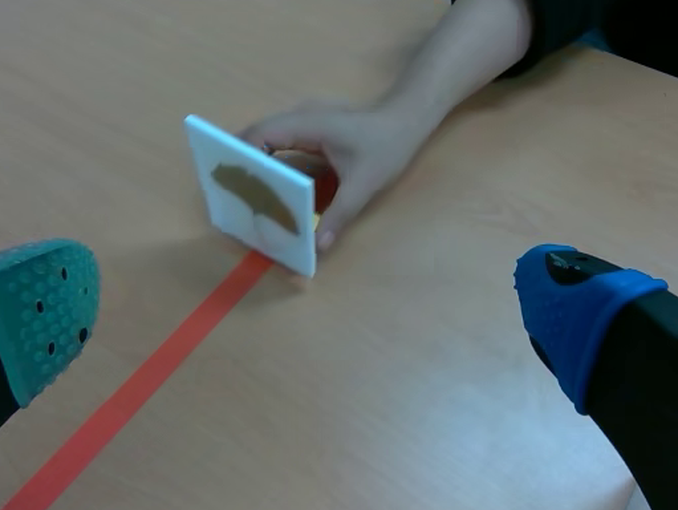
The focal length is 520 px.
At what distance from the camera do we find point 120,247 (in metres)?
0.392

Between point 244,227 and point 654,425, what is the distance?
0.318m

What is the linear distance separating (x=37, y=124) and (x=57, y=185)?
3.31 inches

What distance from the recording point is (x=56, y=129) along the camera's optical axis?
0.464m

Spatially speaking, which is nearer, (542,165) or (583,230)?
(583,230)

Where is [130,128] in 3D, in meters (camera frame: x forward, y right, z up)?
(0.468, -0.186, 0.113)

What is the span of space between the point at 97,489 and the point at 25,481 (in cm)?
4.1

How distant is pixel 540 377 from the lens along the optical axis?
341 mm

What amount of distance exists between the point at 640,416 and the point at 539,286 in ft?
0.108

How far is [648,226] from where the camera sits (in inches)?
16.48

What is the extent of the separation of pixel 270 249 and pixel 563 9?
32.8cm

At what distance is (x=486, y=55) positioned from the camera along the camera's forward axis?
42.6 cm

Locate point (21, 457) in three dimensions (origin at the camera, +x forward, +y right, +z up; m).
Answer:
(0.305, -0.184, -0.117)

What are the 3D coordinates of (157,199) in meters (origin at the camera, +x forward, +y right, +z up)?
(0.421, -0.145, 0.044)

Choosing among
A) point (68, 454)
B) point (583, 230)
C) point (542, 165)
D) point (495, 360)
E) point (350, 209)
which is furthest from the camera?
point (542, 165)

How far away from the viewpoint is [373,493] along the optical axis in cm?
29.8

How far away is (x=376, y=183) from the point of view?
15.02 inches

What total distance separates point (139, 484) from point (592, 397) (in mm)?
279

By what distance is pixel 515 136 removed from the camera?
0.475m

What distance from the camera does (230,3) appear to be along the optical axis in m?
0.589

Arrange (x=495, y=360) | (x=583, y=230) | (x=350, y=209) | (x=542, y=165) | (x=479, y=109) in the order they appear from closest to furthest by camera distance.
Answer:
(x=495, y=360) < (x=350, y=209) < (x=583, y=230) < (x=542, y=165) < (x=479, y=109)

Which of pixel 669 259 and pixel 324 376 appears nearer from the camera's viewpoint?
pixel 324 376

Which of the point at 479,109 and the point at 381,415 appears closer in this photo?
the point at 381,415
